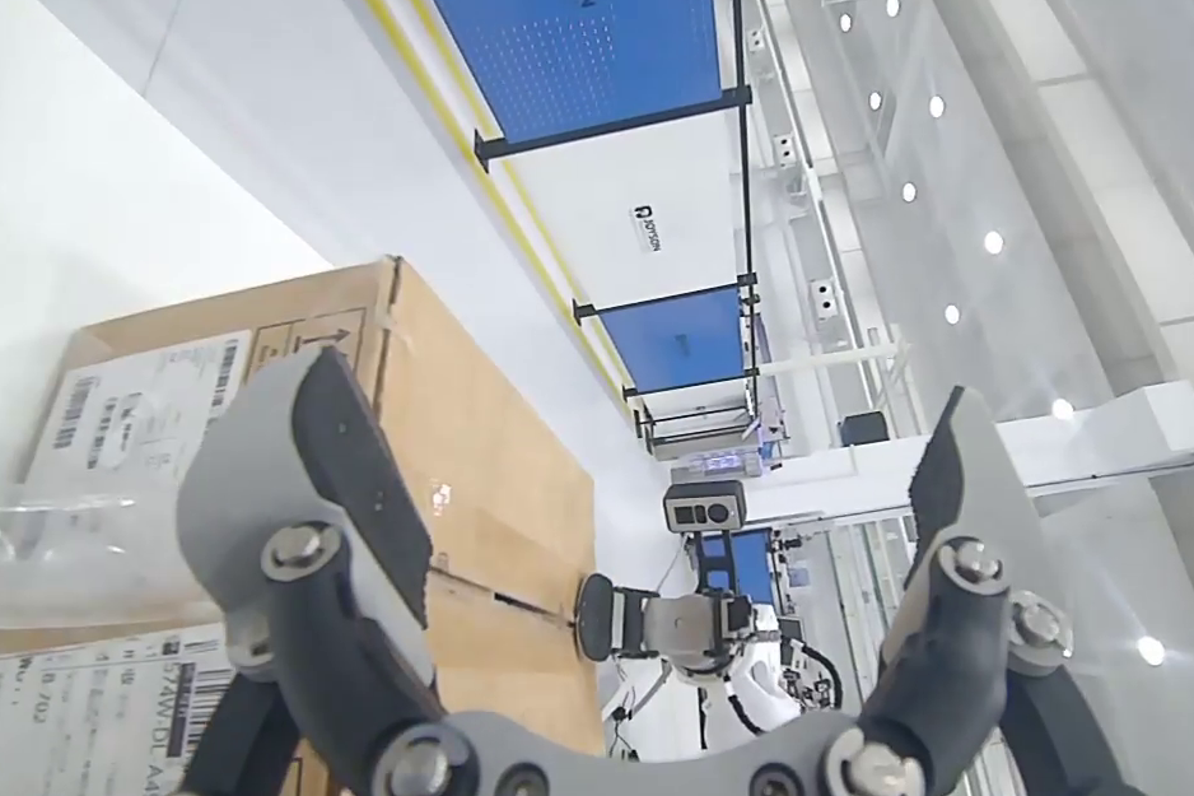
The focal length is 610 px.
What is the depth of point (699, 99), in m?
2.42
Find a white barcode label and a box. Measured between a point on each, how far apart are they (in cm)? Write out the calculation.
White barcode label: pixel (85, 386), depth ≈ 24.9 cm
Box: pixel (504, 503), depth ≈ 32.1 cm
Gap in the image plane ≈ 17.8 cm
Depth gap = 32.1 − 24.9 = 7.2 cm
Distance = √(gap in the image plane² + depth gap²) = √(17.8² + 7.2²) = 19.2 cm
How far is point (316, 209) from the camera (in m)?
1.46
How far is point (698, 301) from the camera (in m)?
3.72
